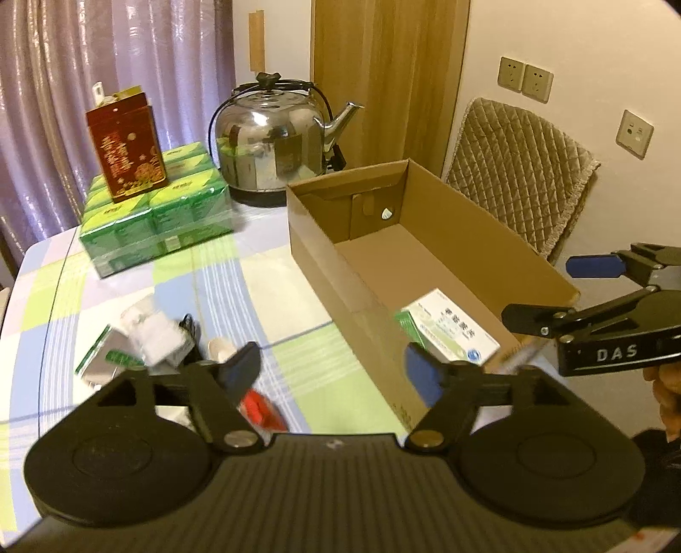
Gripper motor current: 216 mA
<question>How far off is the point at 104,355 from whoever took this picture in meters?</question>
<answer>The camera is 0.30 m from the point at 104,355.</answer>
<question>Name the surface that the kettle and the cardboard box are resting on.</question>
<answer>a table with a checked cover</answer>
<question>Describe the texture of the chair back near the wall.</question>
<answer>quilted, with a diamond pattern</answer>
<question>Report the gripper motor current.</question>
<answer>216 mA</answer>
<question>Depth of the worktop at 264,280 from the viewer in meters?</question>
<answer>Around 0.46 m.</answer>
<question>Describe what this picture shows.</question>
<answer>A black gripper reaches over a table with a checked cover, which holds an open cardboard box with a small white and green box inside, a shiny metal kettle, green packages with a dark red box on top, and a pile of small items, while another black gripper marked DAS is held at the right.</answer>
